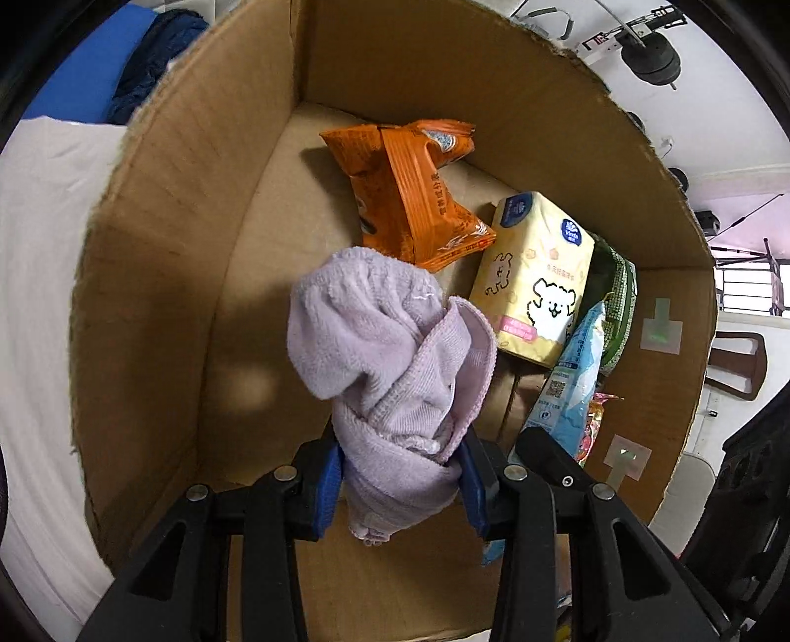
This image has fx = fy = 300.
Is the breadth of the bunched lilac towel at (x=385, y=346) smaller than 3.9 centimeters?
No.

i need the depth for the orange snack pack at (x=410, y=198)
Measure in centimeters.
12.0

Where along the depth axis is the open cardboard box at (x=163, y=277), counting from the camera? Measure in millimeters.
73

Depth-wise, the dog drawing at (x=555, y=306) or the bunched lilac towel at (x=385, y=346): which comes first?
bunched lilac towel

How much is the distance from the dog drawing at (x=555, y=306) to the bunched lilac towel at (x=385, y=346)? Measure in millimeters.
115

